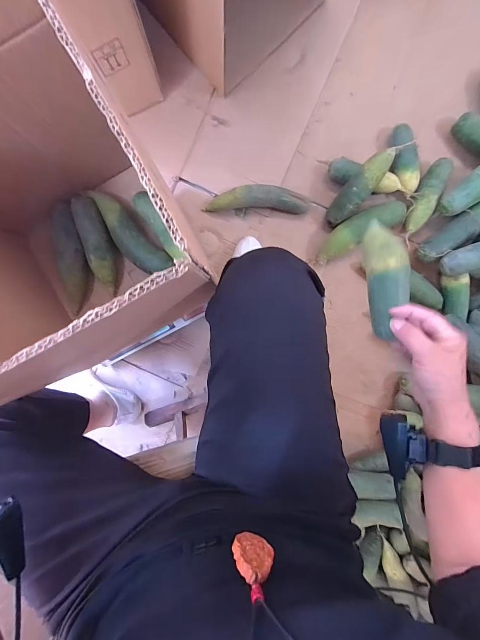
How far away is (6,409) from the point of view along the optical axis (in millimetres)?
398

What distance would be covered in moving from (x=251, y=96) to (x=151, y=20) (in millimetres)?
275

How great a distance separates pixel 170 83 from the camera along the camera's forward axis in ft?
2.43

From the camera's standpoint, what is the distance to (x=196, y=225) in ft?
2.52

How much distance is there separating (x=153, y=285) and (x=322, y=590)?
25.8 centimetres

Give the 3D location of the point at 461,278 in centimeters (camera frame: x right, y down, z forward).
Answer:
(53.3, -10.0, 73.9)

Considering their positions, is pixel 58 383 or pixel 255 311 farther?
pixel 58 383

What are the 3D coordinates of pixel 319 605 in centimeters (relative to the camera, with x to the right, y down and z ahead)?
(5.7, 20.4, 21.1)

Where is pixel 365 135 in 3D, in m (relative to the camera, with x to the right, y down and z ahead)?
(0.305, -0.445, 0.757)

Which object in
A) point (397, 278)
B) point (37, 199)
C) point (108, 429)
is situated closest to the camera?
point (397, 278)

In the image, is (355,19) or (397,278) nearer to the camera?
(397,278)

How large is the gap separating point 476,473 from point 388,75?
885mm

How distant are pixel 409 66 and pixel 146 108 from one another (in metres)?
0.65

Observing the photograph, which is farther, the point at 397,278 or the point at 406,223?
the point at 406,223

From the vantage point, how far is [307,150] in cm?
76.3

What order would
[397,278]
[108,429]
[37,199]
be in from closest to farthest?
[397,278] → [37,199] → [108,429]

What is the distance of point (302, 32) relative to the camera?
740mm

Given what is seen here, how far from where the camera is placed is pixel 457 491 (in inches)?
12.66

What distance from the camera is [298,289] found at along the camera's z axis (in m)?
0.34

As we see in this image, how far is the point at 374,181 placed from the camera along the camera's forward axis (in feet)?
2.23

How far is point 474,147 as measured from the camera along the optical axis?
2.397 feet

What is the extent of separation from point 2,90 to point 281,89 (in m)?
0.60

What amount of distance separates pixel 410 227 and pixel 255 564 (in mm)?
778
